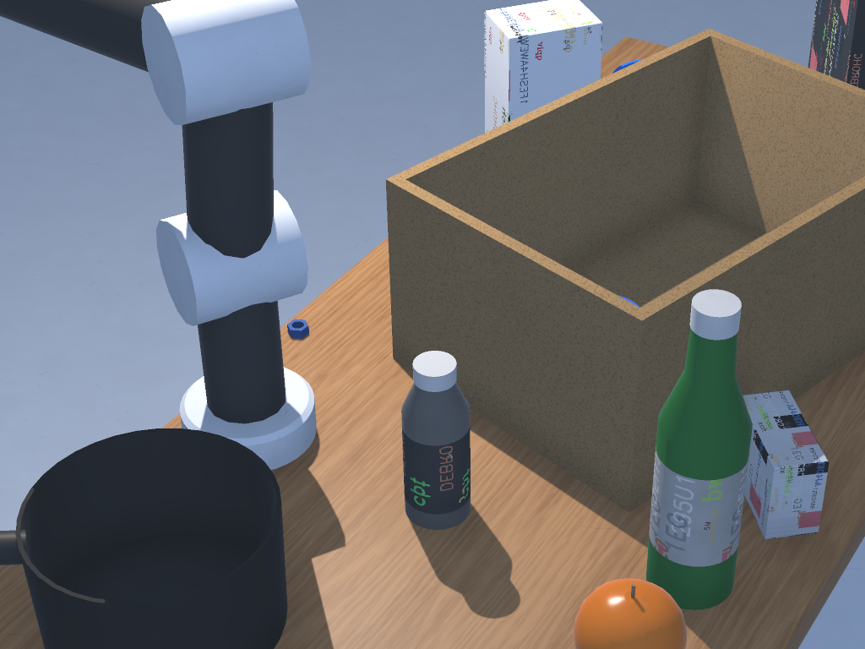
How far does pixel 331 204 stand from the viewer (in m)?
2.88

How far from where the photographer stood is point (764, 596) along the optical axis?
1124mm

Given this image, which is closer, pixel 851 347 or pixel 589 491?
pixel 589 491

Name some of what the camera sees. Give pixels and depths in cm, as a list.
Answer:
- nut (298, 329): 137.8 cm
- box (784, 467): 113.3 cm

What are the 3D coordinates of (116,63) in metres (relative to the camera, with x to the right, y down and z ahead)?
(-0.643, -0.530, 3.353)

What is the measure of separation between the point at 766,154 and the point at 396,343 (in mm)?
383

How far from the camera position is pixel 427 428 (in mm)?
1133

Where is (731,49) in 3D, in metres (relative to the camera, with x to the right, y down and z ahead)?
(0.261, -0.240, 1.439)

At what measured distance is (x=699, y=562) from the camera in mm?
1090

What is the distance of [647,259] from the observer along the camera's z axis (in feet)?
4.81

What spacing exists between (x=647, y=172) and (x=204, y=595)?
646 mm

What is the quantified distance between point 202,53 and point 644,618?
44.3cm

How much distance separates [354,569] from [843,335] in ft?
1.46

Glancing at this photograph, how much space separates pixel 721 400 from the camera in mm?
1027

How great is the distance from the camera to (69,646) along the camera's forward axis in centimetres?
103.9

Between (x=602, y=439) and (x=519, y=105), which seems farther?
(x=519, y=105)

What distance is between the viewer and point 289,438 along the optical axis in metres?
1.23

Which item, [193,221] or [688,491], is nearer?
[688,491]
